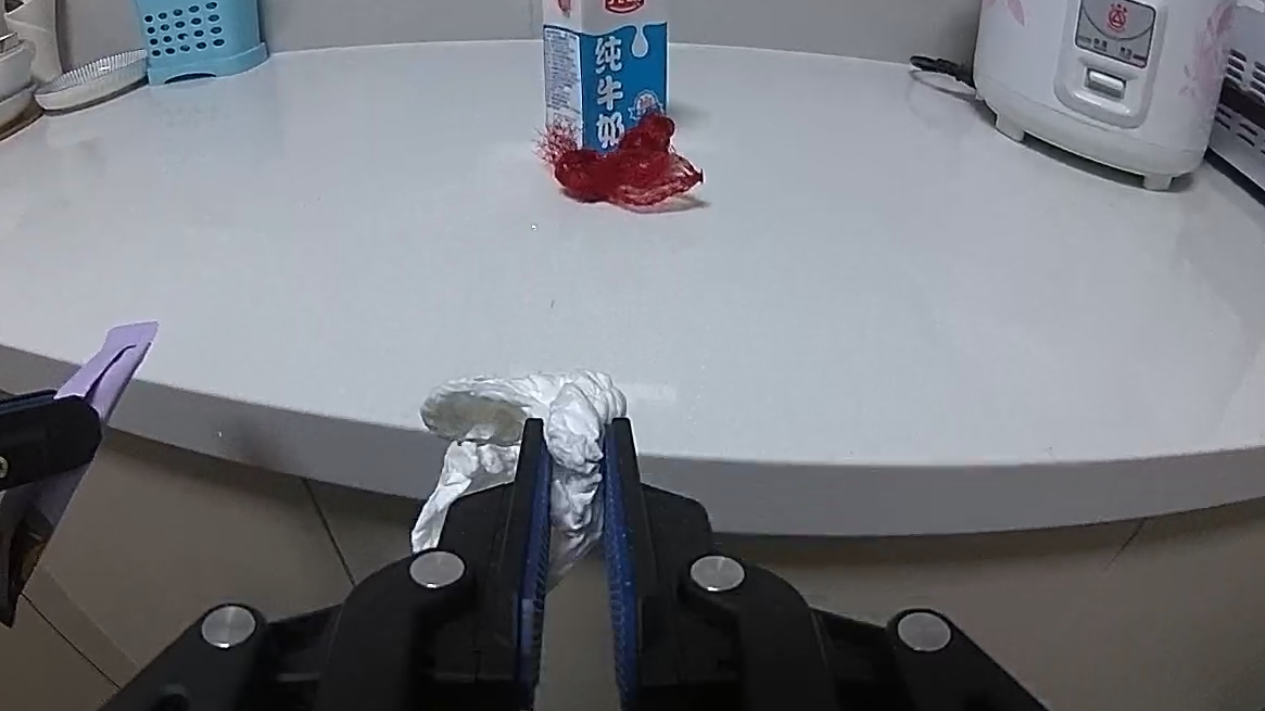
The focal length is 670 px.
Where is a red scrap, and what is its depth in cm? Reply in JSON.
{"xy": [634, 175], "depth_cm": 34.6}
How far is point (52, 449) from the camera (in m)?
0.125
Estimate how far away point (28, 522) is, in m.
0.120
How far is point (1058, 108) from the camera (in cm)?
38.3
